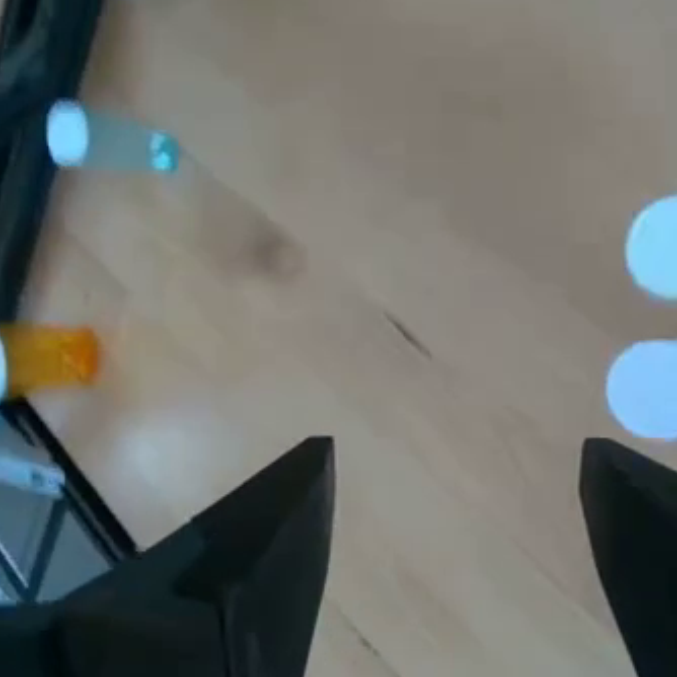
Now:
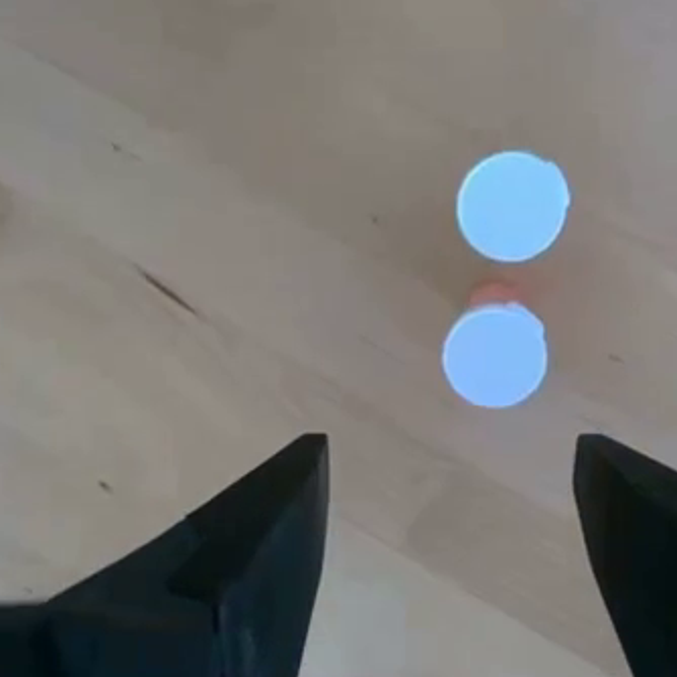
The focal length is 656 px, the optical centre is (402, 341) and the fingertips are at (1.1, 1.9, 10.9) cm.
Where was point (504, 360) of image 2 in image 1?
[667, 393]
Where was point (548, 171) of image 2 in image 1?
out of view
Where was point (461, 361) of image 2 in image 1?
[623, 391]
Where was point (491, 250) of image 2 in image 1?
[660, 288]
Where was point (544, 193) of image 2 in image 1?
out of view
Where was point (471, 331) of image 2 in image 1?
[634, 362]
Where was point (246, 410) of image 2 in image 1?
[460, 446]
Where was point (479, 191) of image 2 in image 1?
[649, 233]
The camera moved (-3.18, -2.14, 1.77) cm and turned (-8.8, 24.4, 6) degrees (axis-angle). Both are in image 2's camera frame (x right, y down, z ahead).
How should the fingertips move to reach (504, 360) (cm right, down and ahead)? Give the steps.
Same point in image 1: (667, 393)
Lens distortion: small
With the camera's turn undone = (667, 393) rotated by (8.8, -24.4, -6) degrees = (373, 279)
Parallax in x = 373 - 504 = -131 px
Pixels from centre = 373 - 402 = -29 px
Depth = (focal length * move right - pixels from centre * move ahead) / parallax = (656 * (-3.18) - (-29) * 1.77) / (-131) = (-2086.08 - (-51.33)) / (-131) = -2034.75 / (-131) = 15.5 cm
Right of the camera = (x - centre x) * depth / focal length = (504 - 402) * 15.5 / 656 = 2.4 cm
Down from the camera = (y - centre y) * depth / focal length = (360 - 341) * 15.5 / 656 = 0.4 cm
Offset = (right, down, depth) - fingertips = (2.4, 0.4, 15.5) - (1.1, 1.9, 10.9) = (1.3, -1.5, 4.6) cm
Is that point where the fingertips would close? no
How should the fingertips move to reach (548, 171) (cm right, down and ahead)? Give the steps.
Same point in image 1: out of view, so can't triangulate
Depth ≈ 14.7 cm
Right of the camera = (x - centre x) * depth / focal length = (548 - 402) * 14.7 / 656 = 3.3 cm
Down from the camera = (y - centre y) * depth / focal length = (171 - 341) * 14.7 / 656 = -3.8 cm
Offset = (right, down, depth) - fingertips = (3.3, -3.8, 14.7) - (1.1, 1.9, 10.9) = (2.2, -5.7, 3.8) cm
Is that point where the fingertips would close? no
